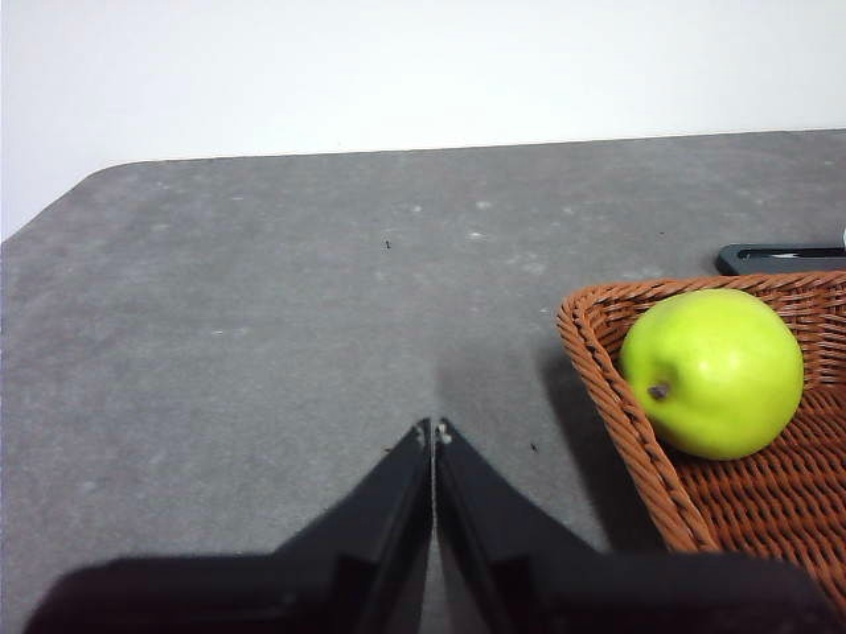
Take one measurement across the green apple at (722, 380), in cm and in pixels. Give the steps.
Actual span ~ 7.1 cm
Edge pixels: (675, 296), (760, 448)
Apparent span = sqrt((760 - 675)**2 + (448 - 296)**2) = 174 px
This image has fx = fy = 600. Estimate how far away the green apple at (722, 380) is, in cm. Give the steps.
Distance from the camera = focal length * actual span / apparent span = 600 * 7.1 / 174 = 24.5 cm
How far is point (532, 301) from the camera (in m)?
0.42
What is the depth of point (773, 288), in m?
0.31
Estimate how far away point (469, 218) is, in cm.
54.8
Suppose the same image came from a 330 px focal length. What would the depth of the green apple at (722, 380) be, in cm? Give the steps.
Distance from the camera = focal length * actual span / apparent span = 330 * 7.1 / 174 = 13.5 cm
